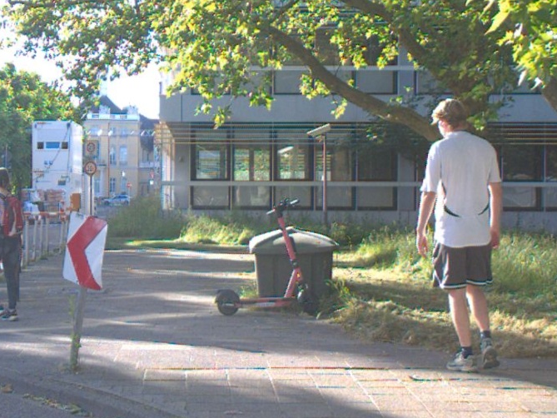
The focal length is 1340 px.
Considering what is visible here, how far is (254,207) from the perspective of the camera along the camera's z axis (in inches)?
1807

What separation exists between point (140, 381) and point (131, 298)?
8.71 m

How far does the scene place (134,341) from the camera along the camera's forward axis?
12.1m

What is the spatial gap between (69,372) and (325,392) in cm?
202

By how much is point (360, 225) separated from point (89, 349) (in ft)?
88.9

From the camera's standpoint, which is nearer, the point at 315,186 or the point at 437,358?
the point at 437,358

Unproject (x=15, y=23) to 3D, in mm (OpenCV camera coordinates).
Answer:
(-6086, -4108, 30678)

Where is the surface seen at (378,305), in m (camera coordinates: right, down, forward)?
(1.02, 0.95, 14.18)

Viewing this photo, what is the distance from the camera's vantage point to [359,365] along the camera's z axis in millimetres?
10335

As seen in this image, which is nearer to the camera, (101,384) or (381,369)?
(101,384)

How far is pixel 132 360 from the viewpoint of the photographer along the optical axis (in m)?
10.6

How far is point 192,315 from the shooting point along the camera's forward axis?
15.1 meters

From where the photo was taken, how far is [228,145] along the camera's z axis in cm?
4592

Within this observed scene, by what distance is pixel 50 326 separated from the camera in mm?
13966

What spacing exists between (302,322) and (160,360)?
3.79 m

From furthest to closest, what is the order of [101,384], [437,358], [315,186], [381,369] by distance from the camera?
[315,186]
[437,358]
[381,369]
[101,384]

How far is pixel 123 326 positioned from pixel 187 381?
447cm

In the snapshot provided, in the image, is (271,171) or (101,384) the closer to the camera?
(101,384)

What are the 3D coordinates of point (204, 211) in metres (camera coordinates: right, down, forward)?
(-2.49, 0.09, 44.97)

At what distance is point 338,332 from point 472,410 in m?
4.65

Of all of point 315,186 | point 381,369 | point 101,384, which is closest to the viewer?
point 101,384

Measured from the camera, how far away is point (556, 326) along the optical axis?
13.1 m

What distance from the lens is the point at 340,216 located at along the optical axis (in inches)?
1781
